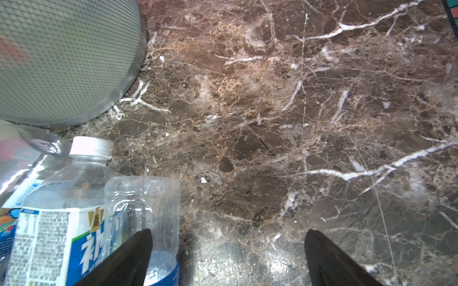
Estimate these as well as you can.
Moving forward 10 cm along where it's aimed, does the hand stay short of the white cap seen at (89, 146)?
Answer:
No.
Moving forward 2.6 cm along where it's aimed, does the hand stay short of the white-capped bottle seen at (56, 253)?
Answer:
No.
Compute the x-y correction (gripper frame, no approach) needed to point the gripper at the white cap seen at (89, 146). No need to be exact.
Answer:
The alignment correction needed for the white cap seen at (89, 146) in the end effector's frame is 13 cm to the left and 2 cm up.
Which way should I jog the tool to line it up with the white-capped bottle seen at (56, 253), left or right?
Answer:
The white-capped bottle seen at (56, 253)? left.
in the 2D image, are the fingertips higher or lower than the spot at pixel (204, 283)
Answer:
The fingertips are higher in the 2D image.
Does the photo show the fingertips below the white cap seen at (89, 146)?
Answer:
Yes.
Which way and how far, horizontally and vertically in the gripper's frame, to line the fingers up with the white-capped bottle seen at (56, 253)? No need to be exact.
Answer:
You'd move 12 cm to the left and 3 cm down.
